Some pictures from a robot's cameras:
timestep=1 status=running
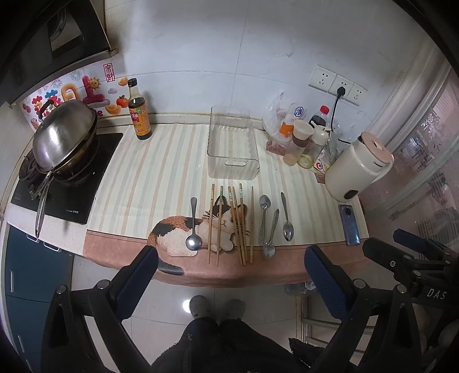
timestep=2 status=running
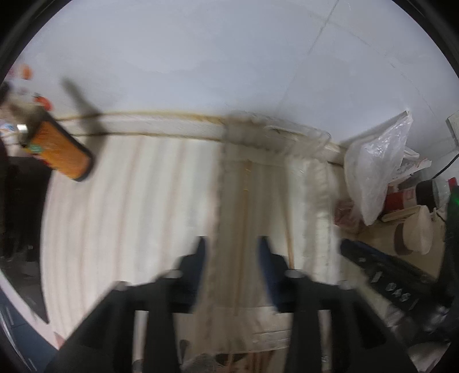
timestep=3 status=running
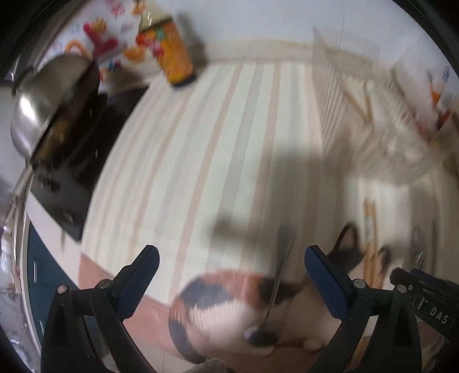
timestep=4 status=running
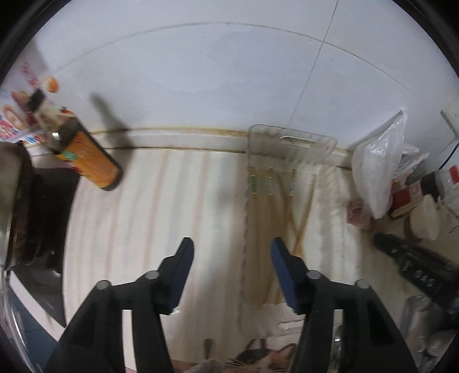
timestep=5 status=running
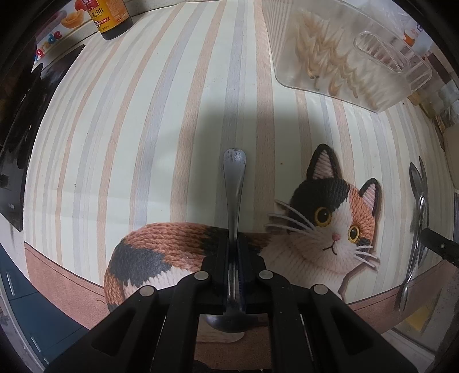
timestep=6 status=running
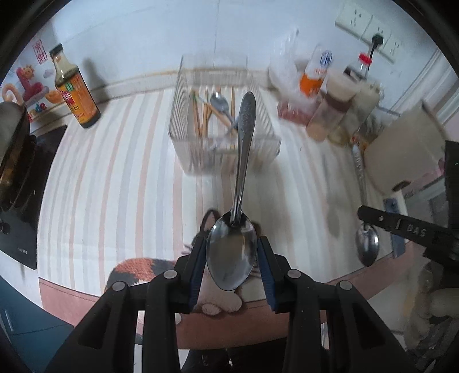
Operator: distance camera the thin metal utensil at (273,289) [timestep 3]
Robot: Around 6.5 inches.
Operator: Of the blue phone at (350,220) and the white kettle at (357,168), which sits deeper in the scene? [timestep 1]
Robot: The blue phone, I'd say.
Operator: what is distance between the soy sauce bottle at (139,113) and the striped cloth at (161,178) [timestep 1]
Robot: They're about 9.4 inches apart.
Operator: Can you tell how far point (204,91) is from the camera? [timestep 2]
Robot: That's 7.8 inches.
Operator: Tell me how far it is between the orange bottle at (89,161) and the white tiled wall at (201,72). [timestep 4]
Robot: Approximately 8.0 inches.
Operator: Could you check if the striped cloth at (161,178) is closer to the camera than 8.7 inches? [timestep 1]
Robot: no
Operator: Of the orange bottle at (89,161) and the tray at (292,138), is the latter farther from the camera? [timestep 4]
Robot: yes
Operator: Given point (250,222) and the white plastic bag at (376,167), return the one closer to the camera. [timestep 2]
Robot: The white plastic bag at (376,167) is nearer the lens.
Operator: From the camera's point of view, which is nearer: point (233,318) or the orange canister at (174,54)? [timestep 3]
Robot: Point (233,318) is the nearer one.
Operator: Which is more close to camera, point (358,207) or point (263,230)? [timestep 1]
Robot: Point (263,230) is the nearer one.
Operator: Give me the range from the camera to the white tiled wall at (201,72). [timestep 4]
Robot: 6.9 inches or so.
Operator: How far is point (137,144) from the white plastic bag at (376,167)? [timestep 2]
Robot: The distance is about 14.6 inches.
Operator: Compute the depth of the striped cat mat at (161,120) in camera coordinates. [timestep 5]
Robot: I'd estimate 5.4 inches.
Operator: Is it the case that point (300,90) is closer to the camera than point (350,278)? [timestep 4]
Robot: yes
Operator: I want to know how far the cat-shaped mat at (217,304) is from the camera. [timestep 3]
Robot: The camera is 6.7 inches from the cat-shaped mat at (217,304).
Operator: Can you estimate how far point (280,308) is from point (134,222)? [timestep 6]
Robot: Around 10.2 inches.
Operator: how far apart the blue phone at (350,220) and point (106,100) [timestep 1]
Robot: Just about 41.3 inches.
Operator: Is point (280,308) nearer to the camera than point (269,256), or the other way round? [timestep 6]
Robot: Point (280,308) is nearer.
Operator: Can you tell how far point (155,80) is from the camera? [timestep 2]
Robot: Estimated at 6.9 inches.
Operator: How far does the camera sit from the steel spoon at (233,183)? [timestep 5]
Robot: Approximately 5.0 inches.
